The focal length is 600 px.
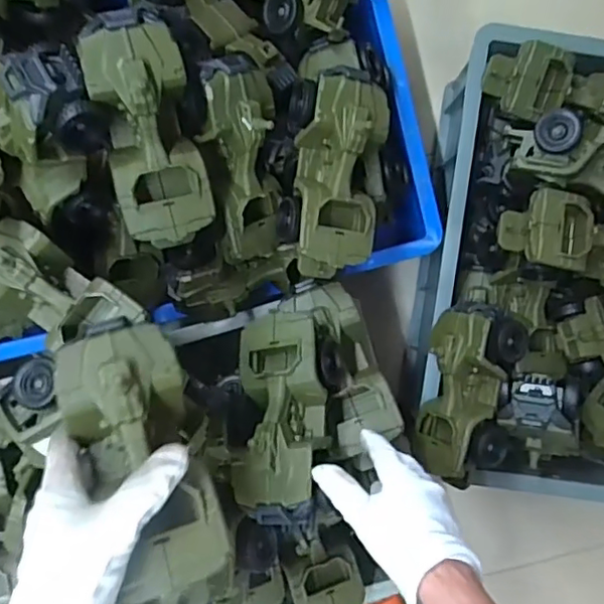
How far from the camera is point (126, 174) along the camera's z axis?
0.508 meters

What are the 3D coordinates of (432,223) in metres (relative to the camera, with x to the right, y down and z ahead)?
(0.153, -0.092, 0.709)

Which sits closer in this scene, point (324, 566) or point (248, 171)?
point (248, 171)

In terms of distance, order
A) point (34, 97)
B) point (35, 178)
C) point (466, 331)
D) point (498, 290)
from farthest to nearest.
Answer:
point (498, 290) → point (466, 331) → point (35, 178) → point (34, 97)

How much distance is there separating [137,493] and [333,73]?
40.7cm

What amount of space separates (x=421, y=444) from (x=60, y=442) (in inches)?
15.19

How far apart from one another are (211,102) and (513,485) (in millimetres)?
538

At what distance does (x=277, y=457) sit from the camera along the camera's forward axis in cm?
50.6

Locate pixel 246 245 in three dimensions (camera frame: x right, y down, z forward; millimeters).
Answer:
(-55, -55, 589)

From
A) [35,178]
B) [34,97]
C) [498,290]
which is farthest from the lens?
[498,290]

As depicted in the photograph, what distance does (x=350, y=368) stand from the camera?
619 millimetres

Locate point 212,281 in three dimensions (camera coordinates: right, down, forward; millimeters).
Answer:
(-93, -21, 628)

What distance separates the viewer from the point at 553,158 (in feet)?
2.042

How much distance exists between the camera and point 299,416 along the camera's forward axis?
0.556 meters

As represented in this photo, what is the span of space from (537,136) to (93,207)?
1.466 feet

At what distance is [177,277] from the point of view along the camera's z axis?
2.062 feet

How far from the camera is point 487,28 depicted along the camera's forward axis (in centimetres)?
67.9

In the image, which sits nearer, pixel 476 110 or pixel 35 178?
pixel 35 178

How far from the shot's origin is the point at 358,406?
1.968 ft

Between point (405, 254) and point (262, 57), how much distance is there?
10.62 inches

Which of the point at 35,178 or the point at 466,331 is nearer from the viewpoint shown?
the point at 35,178

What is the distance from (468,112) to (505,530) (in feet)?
1.885

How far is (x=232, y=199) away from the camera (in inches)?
22.44
